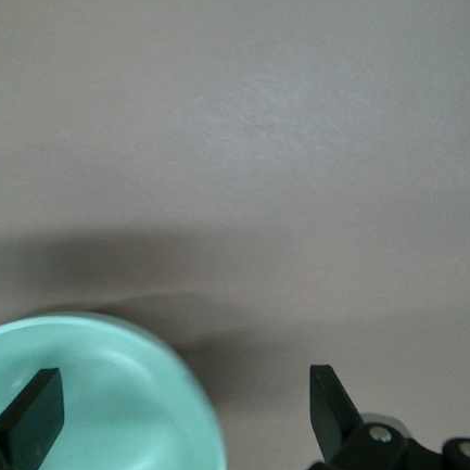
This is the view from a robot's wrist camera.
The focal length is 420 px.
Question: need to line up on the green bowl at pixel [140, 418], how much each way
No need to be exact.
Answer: Left 25 mm, down 39 mm.

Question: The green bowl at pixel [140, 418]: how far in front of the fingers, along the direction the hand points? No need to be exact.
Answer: About 34 mm.

